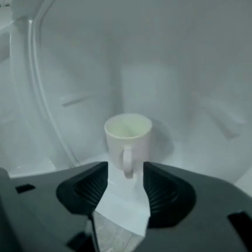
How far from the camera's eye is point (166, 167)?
3.12 inches

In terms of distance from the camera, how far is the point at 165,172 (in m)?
0.067

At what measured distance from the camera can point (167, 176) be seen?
0.062 metres

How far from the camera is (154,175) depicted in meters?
0.075

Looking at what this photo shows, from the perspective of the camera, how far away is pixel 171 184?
0.179 feet

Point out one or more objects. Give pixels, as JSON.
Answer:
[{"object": "cup", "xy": [128, 136]}]

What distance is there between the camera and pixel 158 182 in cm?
6.8

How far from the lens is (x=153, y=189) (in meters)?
0.076

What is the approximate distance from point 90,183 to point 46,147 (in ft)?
0.519

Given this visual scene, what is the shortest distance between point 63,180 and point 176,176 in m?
0.083

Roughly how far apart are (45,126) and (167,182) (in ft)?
0.645

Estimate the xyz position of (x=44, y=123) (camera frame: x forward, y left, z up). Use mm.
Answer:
(126, 149, 1)

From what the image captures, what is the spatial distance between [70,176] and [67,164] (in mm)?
161

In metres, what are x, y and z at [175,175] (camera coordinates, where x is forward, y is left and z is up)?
(0.061, -0.039, -0.040)

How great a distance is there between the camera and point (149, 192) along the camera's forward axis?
84mm
